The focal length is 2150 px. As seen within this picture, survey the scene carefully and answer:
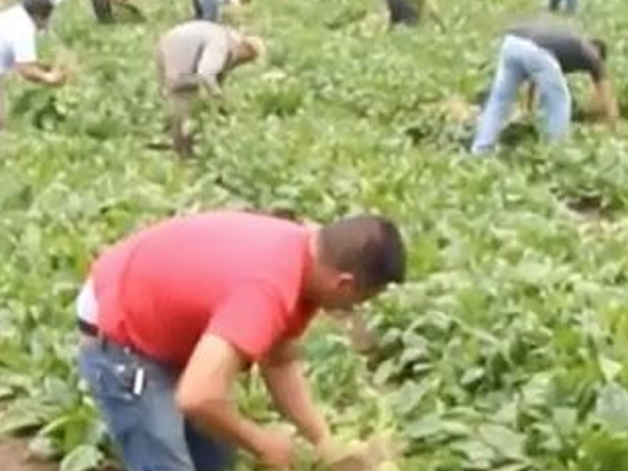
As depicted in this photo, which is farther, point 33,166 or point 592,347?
point 33,166

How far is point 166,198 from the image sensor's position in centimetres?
1221

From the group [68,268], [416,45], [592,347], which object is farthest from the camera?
[416,45]

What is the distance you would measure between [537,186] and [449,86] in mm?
5466

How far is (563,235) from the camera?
10645 millimetres

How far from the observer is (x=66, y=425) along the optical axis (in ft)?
25.8

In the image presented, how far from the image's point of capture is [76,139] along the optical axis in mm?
15457

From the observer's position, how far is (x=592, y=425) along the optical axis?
704 centimetres

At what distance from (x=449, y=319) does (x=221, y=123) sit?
7671mm

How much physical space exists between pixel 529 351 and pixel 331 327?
56.4 inches

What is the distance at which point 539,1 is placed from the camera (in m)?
30.8

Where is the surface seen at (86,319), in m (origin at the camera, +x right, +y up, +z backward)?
(-0.63, -0.23, -5.91)

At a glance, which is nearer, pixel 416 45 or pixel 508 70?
pixel 508 70

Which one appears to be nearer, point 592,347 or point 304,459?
point 304,459

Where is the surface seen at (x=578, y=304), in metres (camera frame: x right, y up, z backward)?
(1.06, -0.28, -8.71)

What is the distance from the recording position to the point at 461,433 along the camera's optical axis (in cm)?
731

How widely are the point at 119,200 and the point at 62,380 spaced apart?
3.67 metres

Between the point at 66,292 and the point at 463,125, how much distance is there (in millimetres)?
7138

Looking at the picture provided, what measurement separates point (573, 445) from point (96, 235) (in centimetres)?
436

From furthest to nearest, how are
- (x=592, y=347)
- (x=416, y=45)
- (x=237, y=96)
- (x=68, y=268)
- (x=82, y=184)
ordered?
(x=416, y=45) → (x=237, y=96) → (x=82, y=184) → (x=68, y=268) → (x=592, y=347)

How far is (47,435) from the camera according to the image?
7.93m

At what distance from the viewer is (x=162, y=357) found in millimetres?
5731

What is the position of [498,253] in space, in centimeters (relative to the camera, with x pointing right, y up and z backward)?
(87, -9, -1021)
